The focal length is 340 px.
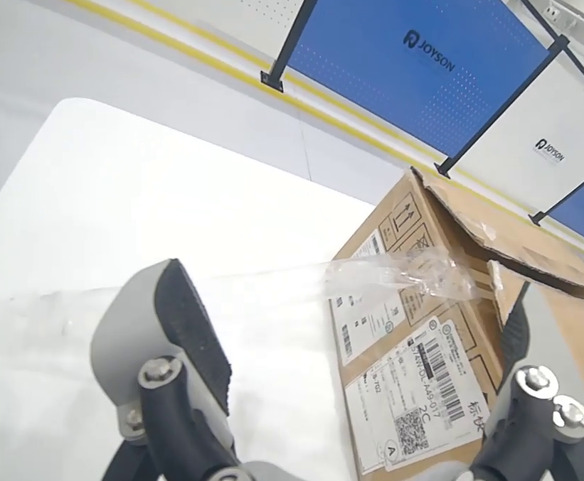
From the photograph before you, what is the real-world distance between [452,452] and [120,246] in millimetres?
301

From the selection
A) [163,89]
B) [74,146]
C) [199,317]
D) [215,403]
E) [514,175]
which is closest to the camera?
[215,403]

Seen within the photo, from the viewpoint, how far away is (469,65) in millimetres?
2005

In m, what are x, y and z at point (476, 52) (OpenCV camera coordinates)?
(1.099, -1.147, 1.942)

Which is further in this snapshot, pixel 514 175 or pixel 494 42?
pixel 514 175

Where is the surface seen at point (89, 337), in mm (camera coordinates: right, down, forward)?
(-142, 69, 257)

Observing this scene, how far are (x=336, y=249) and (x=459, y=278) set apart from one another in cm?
22.8

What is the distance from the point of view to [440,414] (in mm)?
199

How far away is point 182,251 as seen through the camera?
0.338 meters

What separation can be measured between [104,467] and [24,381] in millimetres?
72

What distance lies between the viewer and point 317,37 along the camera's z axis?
196.6cm

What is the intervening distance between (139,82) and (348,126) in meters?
1.193

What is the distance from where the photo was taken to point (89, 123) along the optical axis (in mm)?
389

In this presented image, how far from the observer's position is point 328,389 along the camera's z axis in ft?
0.992

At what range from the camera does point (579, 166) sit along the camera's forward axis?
100.30 inches

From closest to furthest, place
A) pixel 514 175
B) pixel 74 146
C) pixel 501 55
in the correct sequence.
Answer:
pixel 74 146, pixel 501 55, pixel 514 175

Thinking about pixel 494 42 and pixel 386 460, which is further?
pixel 494 42

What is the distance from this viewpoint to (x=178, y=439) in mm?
72

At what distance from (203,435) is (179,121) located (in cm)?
163.5

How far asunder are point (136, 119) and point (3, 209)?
181 millimetres

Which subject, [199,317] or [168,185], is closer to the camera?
[199,317]

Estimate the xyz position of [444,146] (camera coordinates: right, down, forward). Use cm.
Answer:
(114.8, -72.4, 247.0)

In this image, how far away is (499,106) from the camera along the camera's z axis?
219.5 cm
